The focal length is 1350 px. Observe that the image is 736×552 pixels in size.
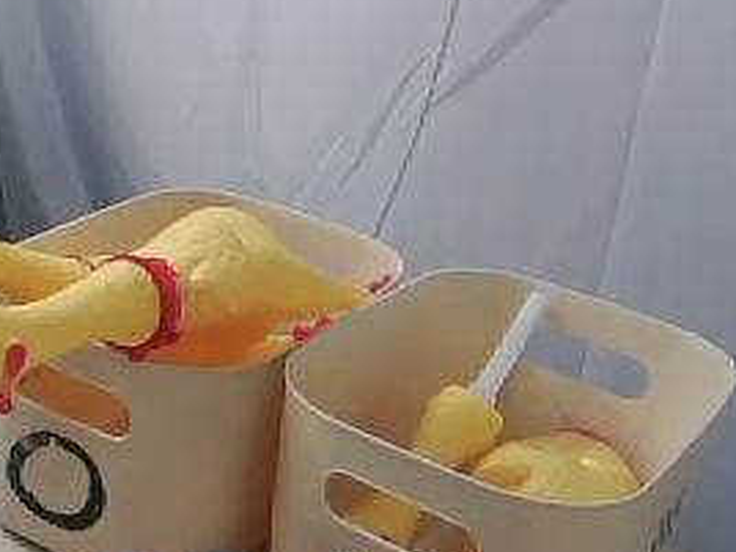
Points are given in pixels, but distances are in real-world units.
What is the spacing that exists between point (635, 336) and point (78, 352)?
32.6 centimetres

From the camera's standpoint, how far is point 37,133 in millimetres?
1343

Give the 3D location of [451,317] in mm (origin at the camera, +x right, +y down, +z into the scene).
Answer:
(48, 24, 812)

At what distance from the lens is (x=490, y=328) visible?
82.5 cm

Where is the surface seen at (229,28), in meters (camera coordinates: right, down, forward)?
(-0.109, -0.195, 1.064)

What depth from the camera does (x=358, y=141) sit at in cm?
102.5

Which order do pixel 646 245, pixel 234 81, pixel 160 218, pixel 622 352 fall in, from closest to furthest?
pixel 622 352, pixel 160 218, pixel 646 245, pixel 234 81

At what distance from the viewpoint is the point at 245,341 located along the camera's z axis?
0.68m

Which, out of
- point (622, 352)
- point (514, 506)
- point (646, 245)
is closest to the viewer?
point (514, 506)

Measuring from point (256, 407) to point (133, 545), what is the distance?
10.2 centimetres

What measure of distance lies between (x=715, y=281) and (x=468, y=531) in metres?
0.37

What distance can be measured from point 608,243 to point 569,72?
0.12 m

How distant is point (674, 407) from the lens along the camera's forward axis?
0.78 metres

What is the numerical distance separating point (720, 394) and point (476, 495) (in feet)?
0.62

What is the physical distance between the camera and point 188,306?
622 mm

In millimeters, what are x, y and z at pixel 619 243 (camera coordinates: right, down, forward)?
(165, -22, 940)

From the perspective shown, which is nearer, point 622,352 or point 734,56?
point 622,352

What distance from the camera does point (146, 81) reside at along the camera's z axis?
113.3cm

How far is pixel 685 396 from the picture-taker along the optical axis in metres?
0.77

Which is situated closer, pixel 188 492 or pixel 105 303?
pixel 105 303

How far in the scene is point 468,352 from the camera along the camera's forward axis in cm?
82.5

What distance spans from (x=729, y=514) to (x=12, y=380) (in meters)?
0.58

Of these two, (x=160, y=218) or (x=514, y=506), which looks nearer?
(x=514, y=506)
